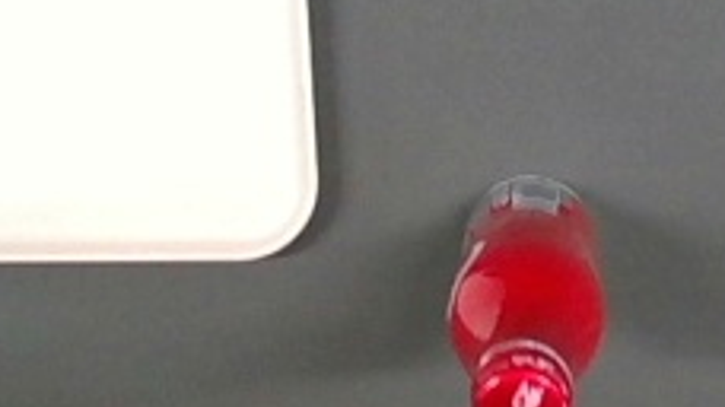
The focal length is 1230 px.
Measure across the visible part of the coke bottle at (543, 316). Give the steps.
Actual size ~ 5.3 cm
Endpoints: (449, 316), (605, 316)
Apparent size = 605 - 449 = 156 px
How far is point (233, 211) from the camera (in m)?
0.502
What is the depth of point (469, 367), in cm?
38.6
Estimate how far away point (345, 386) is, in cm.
52.8
